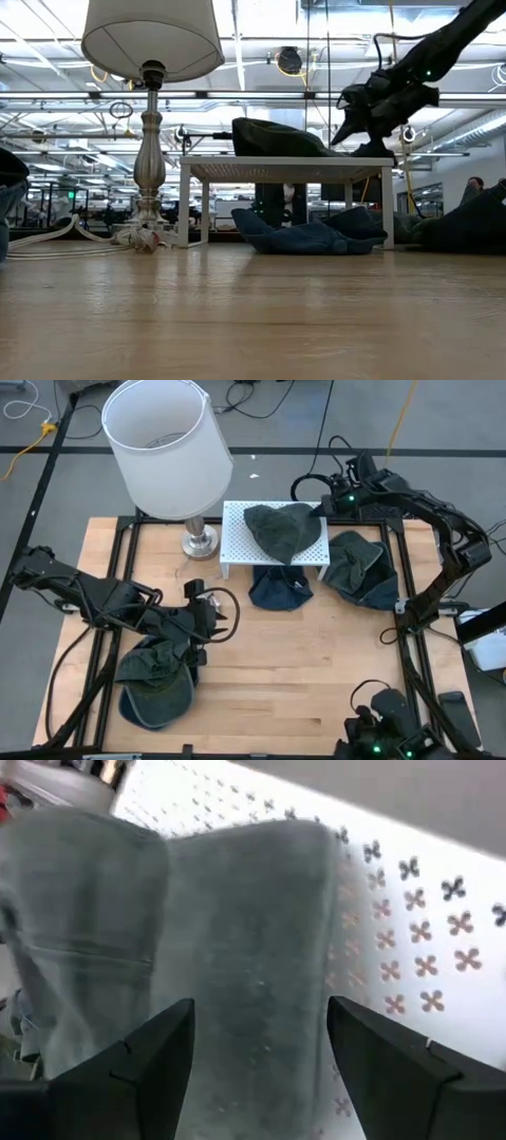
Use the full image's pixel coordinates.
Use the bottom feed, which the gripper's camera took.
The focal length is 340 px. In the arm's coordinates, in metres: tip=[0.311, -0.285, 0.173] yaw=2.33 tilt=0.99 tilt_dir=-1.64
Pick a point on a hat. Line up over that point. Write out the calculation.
Hat: pixel (203, 950)
Spot straight below the gripper: (296, 1016)
Error right in the image: about -0.038 m
Error up in the image: about 0.031 m
Image right, in the arm's axes = (cos(yaw), sin(yaw)) = (cos(2.33), sin(2.33)) = (-0.688, 0.725)
Image up, in the arm's axes = (-sin(yaw), cos(yaw)) = (-0.725, -0.688)
Move = error right * image right + error up * image up = -0.038 * (-0.688, 0.725) + 0.031 * (-0.725, -0.688) = (0.004, -0.049) m
Goal = tip + move = (0.311, -0.285) + (0.004, -0.049) = (0.315, -0.334) m
Length of the move = sqrt(0.004^2 + (-0.049)^2) = 0.049 m
Lined up before the move (within 0.02 m)? 0.049 >= 0.02, so no
